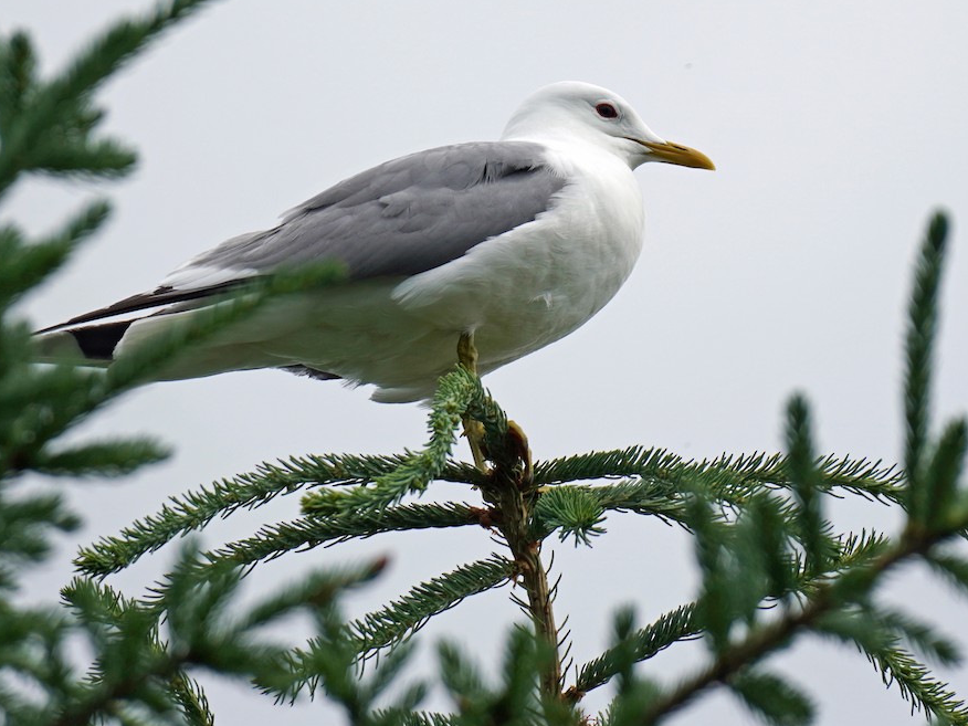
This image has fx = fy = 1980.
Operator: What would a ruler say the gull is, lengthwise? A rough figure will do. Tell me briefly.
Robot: I'd guess 40 centimeters.
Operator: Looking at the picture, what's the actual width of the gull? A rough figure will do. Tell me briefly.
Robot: Something like 12 centimeters.
